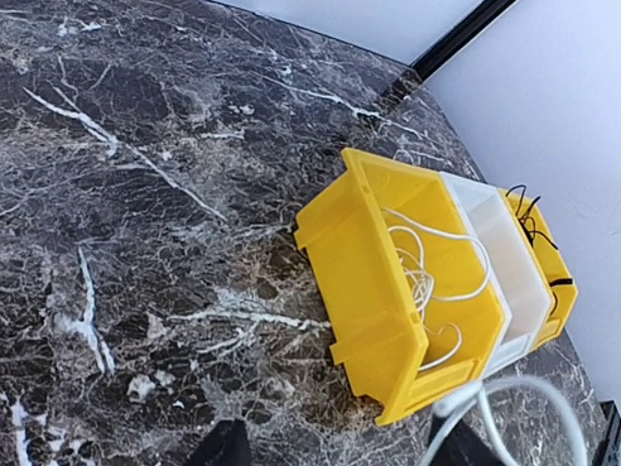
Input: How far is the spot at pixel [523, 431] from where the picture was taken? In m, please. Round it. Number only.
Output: 0.38
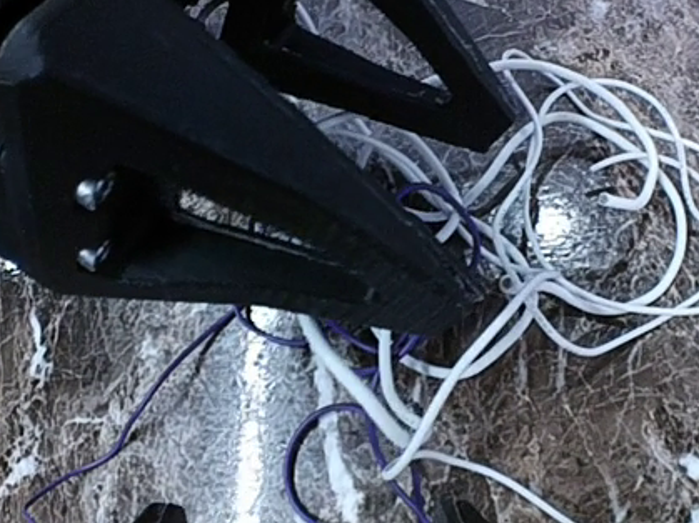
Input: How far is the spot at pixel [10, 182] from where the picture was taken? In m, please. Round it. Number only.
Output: 0.07
